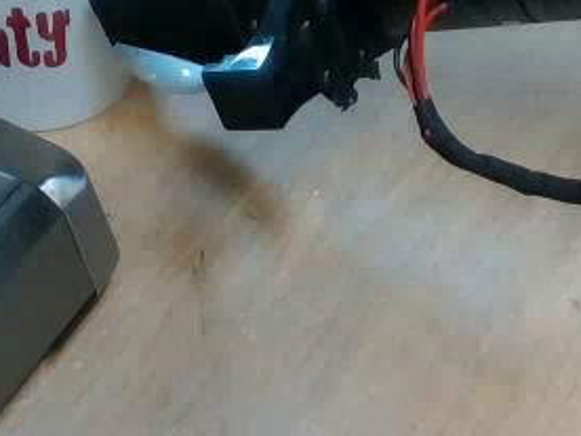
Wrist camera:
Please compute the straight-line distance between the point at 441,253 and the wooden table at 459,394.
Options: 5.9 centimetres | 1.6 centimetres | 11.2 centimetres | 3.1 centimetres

5.9 centimetres

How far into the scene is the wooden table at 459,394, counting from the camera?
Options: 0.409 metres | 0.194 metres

0.409 metres

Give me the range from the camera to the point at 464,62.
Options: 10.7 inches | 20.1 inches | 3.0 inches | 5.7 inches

20.1 inches

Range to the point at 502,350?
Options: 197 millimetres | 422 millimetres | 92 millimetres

422 millimetres

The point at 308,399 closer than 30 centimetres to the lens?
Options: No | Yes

No

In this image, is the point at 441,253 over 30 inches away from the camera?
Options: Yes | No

No

